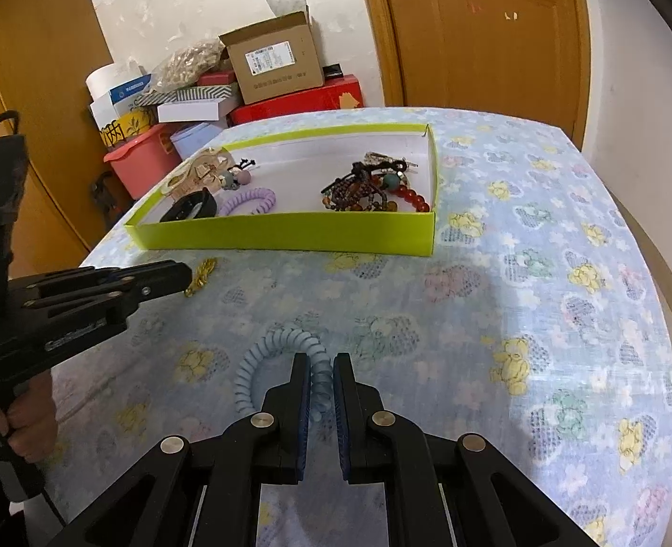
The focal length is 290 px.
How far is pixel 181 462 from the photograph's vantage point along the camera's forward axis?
0.054 metres

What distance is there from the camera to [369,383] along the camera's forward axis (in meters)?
0.126

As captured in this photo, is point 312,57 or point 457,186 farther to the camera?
point 312,57

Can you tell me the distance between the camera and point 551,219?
177mm

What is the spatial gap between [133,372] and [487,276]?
23.0cm

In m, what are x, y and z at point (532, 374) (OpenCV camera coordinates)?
(0.095, 0.046, 0.110)

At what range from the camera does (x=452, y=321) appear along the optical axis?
0.140 metres

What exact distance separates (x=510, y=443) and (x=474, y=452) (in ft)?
0.182

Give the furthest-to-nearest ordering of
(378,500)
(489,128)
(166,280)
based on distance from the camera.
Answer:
(489,128)
(166,280)
(378,500)

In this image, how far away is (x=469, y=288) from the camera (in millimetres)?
152

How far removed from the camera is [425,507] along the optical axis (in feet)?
0.146

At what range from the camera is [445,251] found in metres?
0.174

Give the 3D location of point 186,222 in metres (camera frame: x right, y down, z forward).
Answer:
(-0.110, -0.039, 0.195)

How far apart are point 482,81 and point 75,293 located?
1147 millimetres

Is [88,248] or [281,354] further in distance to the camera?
[88,248]

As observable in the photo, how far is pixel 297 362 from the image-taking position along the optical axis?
110mm

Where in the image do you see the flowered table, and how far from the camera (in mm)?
(535, 274), 148 mm

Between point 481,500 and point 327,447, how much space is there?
78 millimetres
